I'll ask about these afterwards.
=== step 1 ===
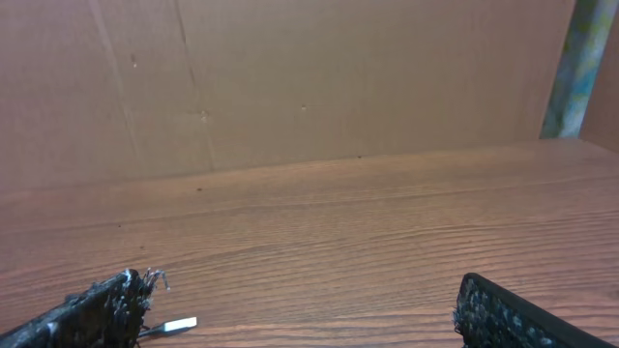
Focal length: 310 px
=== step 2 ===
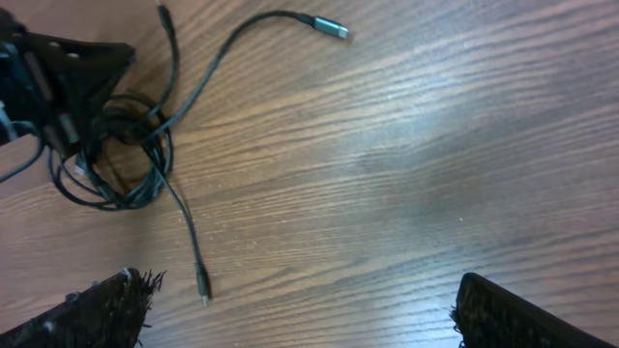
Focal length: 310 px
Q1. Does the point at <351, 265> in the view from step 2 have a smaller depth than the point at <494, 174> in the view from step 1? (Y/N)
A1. Y

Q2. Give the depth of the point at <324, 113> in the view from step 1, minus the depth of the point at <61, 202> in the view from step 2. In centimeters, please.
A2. 16.7 cm

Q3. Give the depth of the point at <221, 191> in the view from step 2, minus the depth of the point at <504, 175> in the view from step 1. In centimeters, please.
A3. -17.7 cm

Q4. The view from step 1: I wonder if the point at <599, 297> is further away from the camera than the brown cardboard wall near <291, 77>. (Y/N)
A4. N

